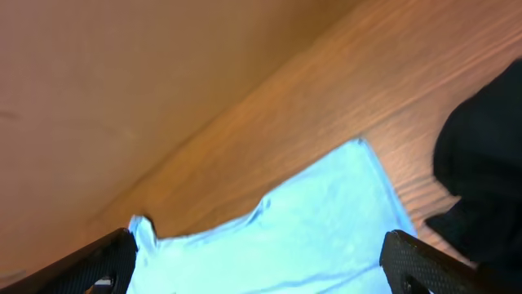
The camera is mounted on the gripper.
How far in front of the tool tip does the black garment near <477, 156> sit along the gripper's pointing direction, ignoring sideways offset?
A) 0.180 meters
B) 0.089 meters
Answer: A)
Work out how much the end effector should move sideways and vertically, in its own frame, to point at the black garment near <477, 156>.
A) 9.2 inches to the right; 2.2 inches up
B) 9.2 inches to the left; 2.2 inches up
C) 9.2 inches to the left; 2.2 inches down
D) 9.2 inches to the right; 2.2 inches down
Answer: D)
